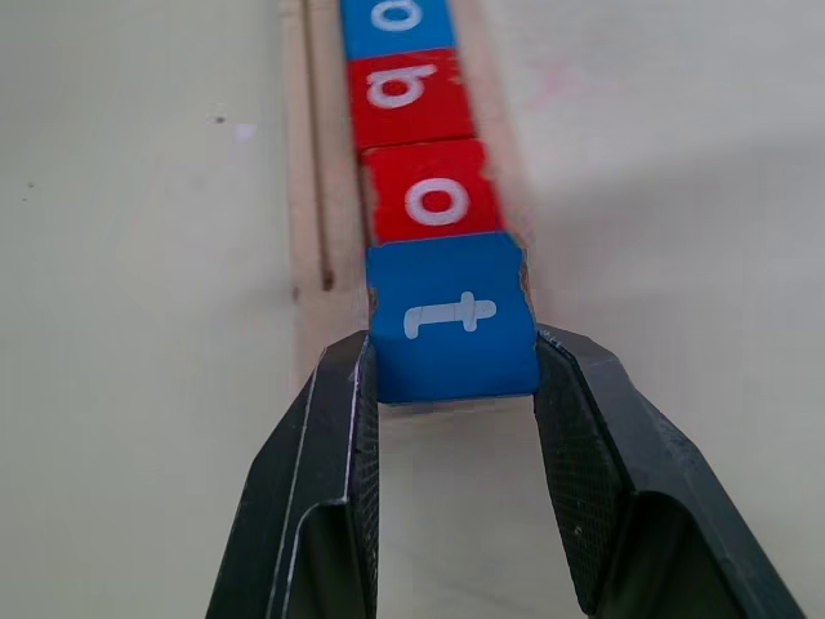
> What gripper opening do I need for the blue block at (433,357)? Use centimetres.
Best guess: 3.0 centimetres.
